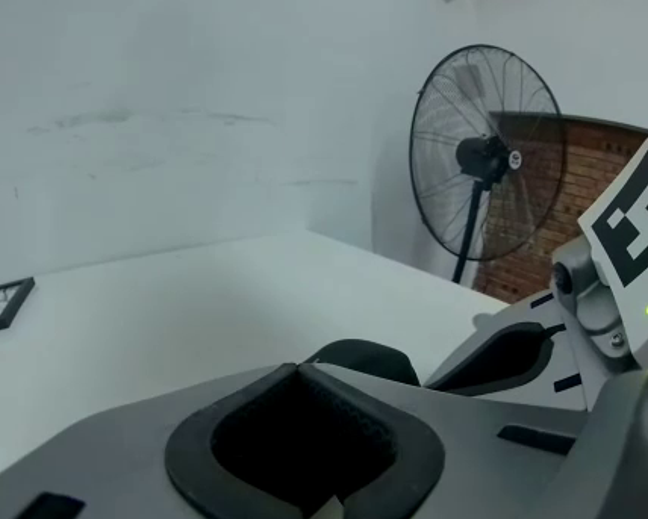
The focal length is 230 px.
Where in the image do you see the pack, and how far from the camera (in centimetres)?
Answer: no pack in view
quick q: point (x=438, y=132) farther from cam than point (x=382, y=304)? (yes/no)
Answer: yes
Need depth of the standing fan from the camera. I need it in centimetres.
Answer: 71.4 cm
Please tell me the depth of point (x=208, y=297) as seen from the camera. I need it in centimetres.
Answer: 27.4 cm
